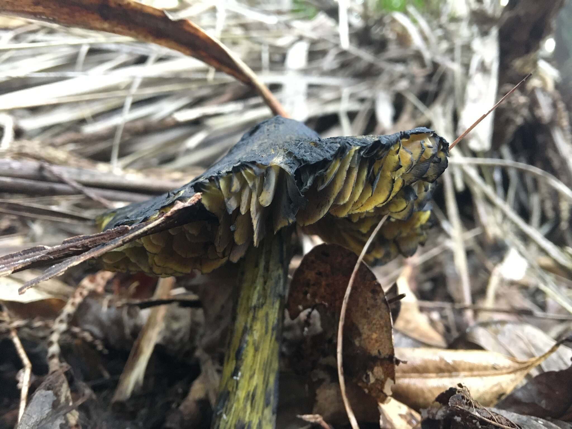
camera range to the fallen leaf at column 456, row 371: 92 millimeters
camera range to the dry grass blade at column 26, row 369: 81 millimeters
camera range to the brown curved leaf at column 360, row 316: 87 millimeters
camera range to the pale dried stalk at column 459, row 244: 142 millimeters
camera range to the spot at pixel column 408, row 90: 186 millimeters
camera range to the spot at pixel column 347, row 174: 76 millimeters
